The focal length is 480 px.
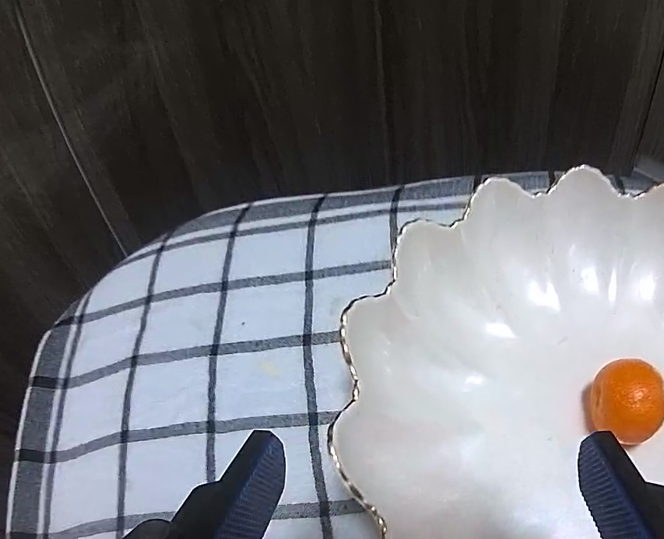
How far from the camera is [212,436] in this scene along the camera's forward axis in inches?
10.19

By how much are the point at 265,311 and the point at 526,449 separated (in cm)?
18.5

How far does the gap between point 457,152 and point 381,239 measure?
38.9 cm

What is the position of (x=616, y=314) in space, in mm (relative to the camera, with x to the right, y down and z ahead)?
(175, 26, 258)

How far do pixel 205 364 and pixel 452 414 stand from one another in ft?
0.508

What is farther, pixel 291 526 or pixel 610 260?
pixel 610 260

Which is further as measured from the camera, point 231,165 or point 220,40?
point 231,165

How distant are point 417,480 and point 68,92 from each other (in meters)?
0.428

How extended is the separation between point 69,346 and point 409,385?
25.3cm

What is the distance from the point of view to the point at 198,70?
0.471 meters

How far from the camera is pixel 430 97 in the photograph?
642 mm

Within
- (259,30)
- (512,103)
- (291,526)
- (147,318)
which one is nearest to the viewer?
(291,526)

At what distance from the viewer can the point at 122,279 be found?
35.7 cm

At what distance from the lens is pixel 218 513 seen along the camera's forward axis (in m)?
0.082

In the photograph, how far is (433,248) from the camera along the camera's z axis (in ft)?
0.840

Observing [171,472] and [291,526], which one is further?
[171,472]

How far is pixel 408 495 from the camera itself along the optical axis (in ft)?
0.625

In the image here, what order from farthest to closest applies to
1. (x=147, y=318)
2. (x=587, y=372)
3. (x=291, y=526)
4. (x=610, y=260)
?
(x=147, y=318), (x=610, y=260), (x=587, y=372), (x=291, y=526)

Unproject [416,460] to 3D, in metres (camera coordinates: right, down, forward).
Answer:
(0.038, 0.090, 0.211)

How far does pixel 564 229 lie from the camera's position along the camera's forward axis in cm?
26.9

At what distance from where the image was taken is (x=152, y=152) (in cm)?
47.9

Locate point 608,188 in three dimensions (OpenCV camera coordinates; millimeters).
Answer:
(169, -54, 259)

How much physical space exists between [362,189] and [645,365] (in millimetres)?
628
